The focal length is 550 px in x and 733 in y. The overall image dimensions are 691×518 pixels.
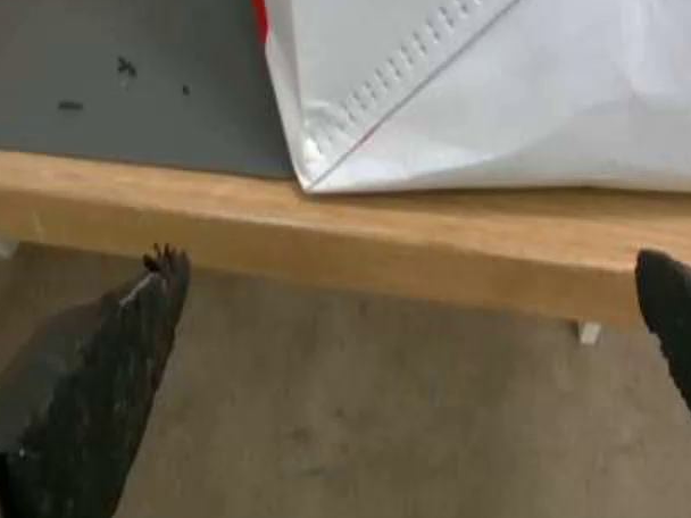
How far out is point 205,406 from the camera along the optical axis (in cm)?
107.3

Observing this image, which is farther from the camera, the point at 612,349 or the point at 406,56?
the point at 612,349

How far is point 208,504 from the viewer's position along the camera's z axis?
0.974m

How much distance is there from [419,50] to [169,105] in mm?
116

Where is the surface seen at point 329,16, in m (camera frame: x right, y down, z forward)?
(-0.005, -0.057, 0.173)

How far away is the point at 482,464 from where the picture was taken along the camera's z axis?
39.08 inches

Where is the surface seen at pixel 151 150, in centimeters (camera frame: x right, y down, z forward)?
(-7.6, -3.2, 22.3)

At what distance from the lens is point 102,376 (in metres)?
0.093

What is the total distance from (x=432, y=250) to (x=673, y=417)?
1035mm

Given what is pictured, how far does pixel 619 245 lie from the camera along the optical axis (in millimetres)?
192

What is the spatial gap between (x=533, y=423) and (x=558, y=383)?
0.088m

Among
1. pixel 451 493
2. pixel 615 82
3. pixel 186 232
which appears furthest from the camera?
pixel 451 493

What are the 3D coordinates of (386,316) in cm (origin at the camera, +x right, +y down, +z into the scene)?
(8.9, 9.1, 116.0)

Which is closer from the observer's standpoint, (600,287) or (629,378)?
(600,287)

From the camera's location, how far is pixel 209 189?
0.704ft

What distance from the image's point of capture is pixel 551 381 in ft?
3.503

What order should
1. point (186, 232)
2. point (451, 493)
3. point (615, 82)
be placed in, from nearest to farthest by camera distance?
point (615, 82) < point (186, 232) < point (451, 493)

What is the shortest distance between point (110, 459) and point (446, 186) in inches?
5.20

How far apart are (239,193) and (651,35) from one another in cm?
14.4

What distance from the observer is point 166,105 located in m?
0.237

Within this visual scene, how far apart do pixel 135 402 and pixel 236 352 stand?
105.6 cm

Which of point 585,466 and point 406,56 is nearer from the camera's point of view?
point 406,56

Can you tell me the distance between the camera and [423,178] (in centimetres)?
19.0
